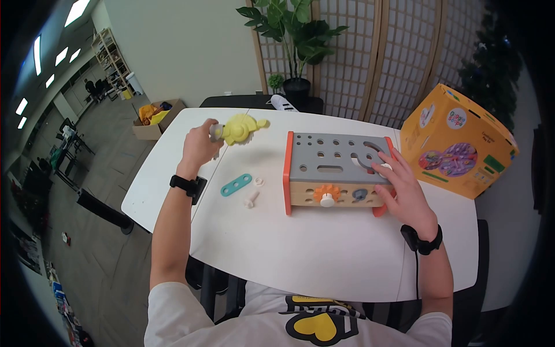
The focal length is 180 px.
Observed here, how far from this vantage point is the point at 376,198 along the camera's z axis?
1.108 ft

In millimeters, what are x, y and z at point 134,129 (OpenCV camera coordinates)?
(-1609, -463, 1522)

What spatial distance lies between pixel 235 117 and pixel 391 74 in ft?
3.671

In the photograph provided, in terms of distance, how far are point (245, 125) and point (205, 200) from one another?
25.8cm

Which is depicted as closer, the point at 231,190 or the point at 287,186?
the point at 287,186

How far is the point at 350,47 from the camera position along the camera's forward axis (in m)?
0.837

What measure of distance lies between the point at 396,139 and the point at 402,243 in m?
0.392

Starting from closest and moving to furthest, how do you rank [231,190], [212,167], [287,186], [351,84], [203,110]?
[287,186], [231,190], [212,167], [203,110], [351,84]

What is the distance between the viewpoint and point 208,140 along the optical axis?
1.258 feet

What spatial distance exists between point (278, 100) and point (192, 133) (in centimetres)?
70.6

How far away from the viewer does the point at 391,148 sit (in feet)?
1.091

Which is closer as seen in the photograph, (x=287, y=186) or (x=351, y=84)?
(x=287, y=186)

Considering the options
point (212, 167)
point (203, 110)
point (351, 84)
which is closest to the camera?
point (212, 167)

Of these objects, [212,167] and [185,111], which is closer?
[212,167]

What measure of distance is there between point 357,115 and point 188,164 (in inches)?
50.65

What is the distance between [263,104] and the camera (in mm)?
1126

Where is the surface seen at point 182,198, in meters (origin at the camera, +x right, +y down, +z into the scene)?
(-0.190, 0.059, 0.329)

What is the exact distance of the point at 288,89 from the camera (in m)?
1.125

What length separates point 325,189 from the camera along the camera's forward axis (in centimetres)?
33.0

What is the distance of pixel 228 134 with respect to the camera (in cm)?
43.4

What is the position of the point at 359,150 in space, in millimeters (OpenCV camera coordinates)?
(182, -41, 350)

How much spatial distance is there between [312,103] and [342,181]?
3.440 feet

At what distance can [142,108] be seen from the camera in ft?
5.537
